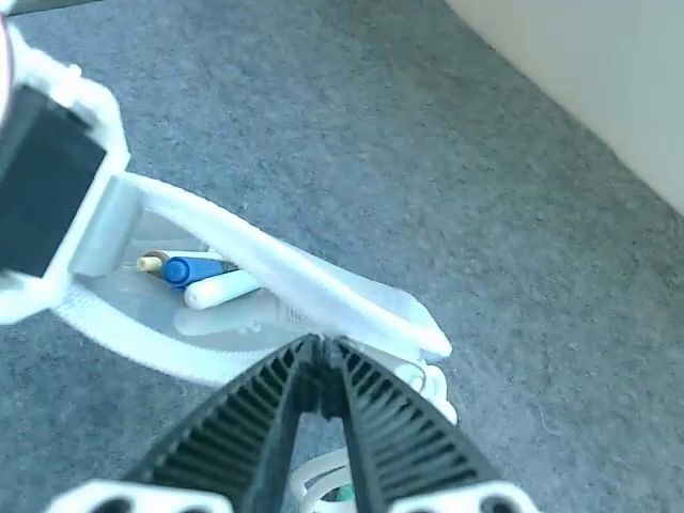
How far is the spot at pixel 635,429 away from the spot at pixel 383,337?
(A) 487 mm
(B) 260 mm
(B) 260 mm
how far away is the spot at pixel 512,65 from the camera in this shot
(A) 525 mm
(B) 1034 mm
(A) 525 mm
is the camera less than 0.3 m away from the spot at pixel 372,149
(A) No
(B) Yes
(A) No
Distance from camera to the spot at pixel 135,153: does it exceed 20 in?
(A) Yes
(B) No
(B) No
